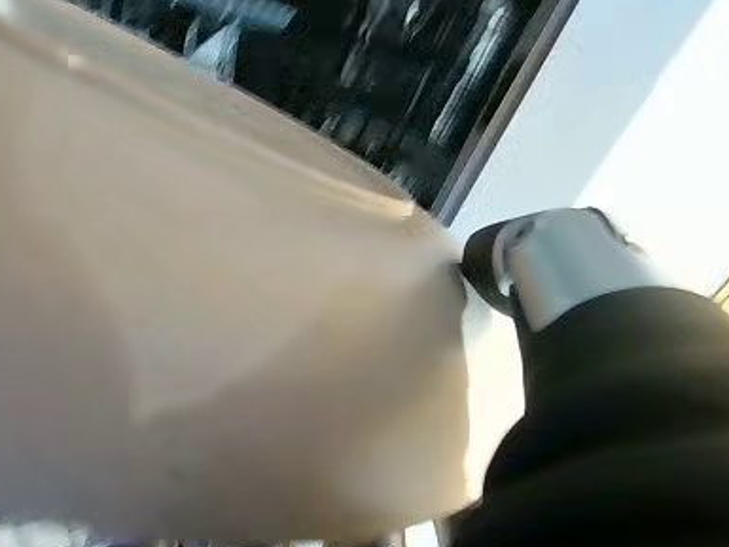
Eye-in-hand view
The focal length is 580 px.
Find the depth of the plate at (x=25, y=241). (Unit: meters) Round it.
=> approx. 0.07 metres
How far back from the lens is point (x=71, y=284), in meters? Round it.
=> approx. 0.08 metres
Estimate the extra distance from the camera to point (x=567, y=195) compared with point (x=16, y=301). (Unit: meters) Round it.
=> approx. 0.16 metres
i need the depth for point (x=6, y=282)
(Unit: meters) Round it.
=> approx. 0.07 metres
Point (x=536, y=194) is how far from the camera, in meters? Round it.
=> approx. 0.23 metres
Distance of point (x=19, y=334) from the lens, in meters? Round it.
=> approx. 0.07 metres
